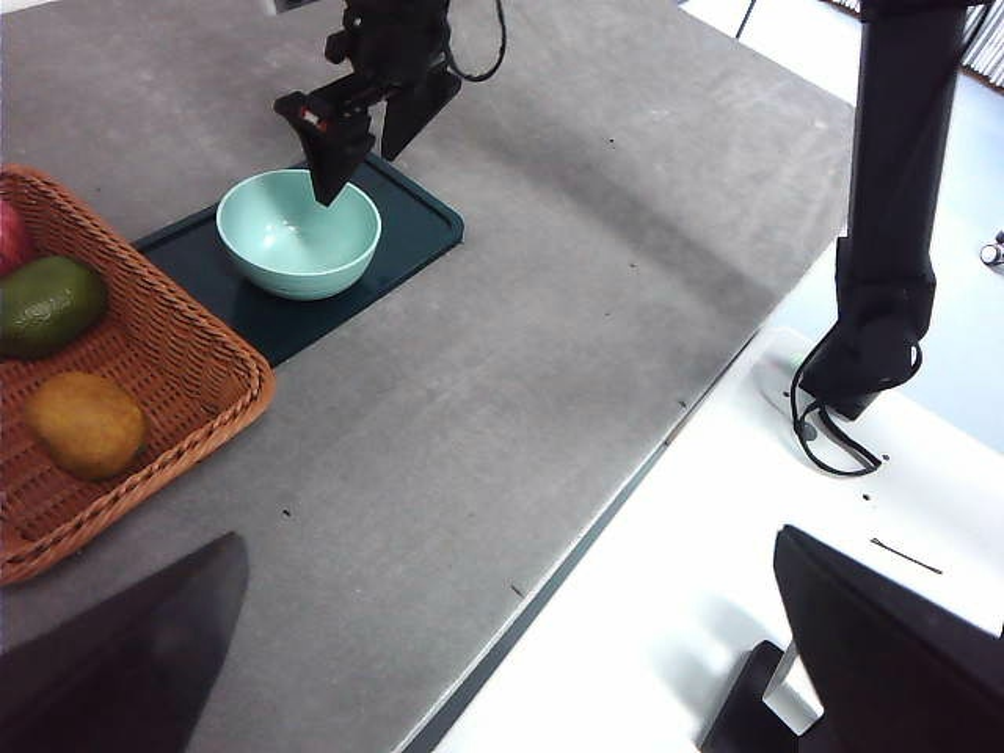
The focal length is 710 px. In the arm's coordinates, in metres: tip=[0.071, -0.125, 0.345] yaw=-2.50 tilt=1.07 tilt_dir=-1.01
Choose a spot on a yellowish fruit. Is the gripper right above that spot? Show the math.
Yellowish fruit: pixel (87, 425)
Where the gripper would land: below the picture
Offset right in the picture ≈ -0.216 m
Offset up in the picture ≈ 0.192 m
Picture right, in the arm's axes = (cos(yaw), sin(yaw)) = (cos(-2.50), sin(-2.50)) = (-0.801, -0.598)
Picture up, in the arm's axes = (-sin(yaw), cos(yaw)) = (0.598, -0.801)
Move = offset right * picture right + offset up * picture up = -0.216 * (-0.801, -0.598) + 0.192 * (0.598, -0.801) = (0.288, -0.025) m
Goal = tip + move = (0.071, -0.125) + (0.288, -0.025) = (0.359, -0.150) m
Distance to move = sqrt(0.288^2 + (-0.025)^2) = 0.289 m
Lined up (within 0.02 m)? 0.289 >= 0.02, so no
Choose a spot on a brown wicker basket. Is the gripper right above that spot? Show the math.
Brown wicker basket: pixel (174, 369)
Where the gripper would land: below the picture
Offset right in the picture ≈ -0.195 m
Offset up in the picture ≈ 0.267 m
Picture right, in the arm's axes = (cos(yaw), sin(yaw)) = (cos(-2.50), sin(-2.50)) = (-0.801, -0.598)
Picture up, in the arm's axes = (-sin(yaw), cos(yaw)) = (0.598, -0.801)
Move = offset right * picture right + offset up * picture up = -0.195 * (-0.801, -0.598) + 0.267 * (0.598, -0.801) = (0.316, -0.097) m
Goal = tip + move = (0.071, -0.125) + (0.316, -0.097) = (0.387, -0.222) m
Distance to move = sqrt(0.316^2 + (-0.097)^2) = 0.331 m
Lined up (within 0.02 m)? 0.331 >= 0.02, so no
